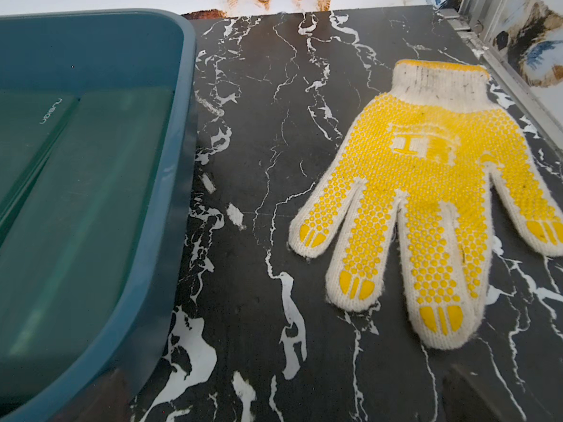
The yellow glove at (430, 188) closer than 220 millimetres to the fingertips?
yes
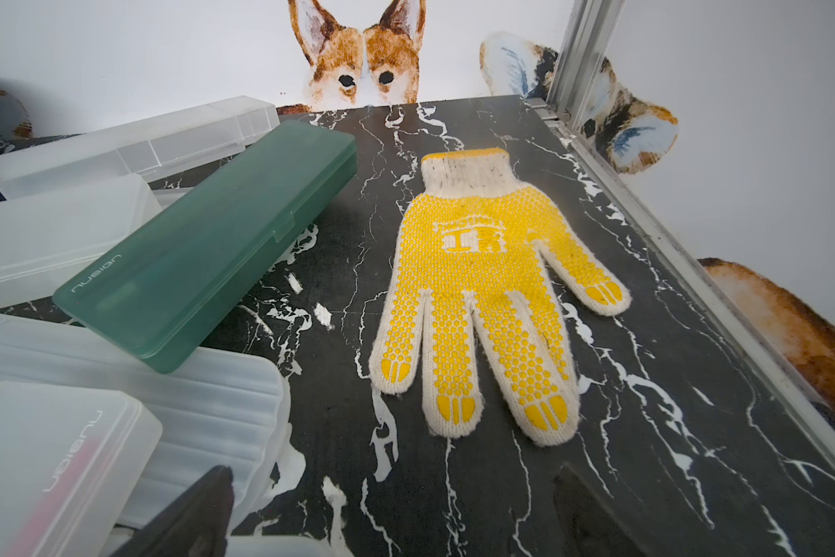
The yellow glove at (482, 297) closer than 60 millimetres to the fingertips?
no
